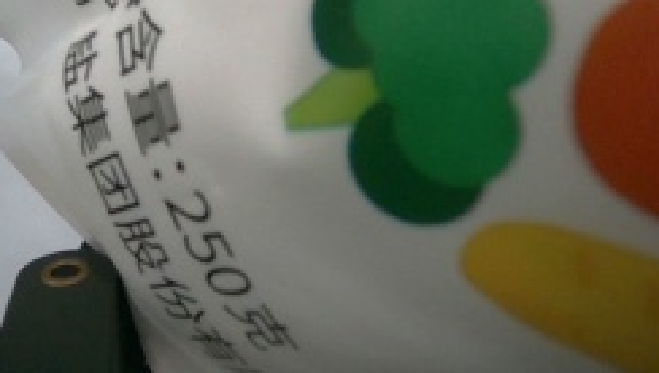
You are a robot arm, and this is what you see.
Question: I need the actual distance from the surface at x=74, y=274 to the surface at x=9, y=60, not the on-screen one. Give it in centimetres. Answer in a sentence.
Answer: The distance of the surface at x=74, y=274 from the surface at x=9, y=60 is about 15.5 centimetres.

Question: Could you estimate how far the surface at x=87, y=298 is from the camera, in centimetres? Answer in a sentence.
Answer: Relative to the camera, the surface at x=87, y=298 sits at a depth of 7.7 centimetres.

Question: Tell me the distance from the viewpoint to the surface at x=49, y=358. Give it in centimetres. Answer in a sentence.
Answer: The distance between the lens and the surface at x=49, y=358 is 6.7 centimetres.

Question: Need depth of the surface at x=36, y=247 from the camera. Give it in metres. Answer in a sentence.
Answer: The surface at x=36, y=247 sits 0.155 metres from the camera.

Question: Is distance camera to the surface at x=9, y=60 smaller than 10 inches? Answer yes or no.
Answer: Yes.

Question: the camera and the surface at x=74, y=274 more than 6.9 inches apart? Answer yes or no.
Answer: No.

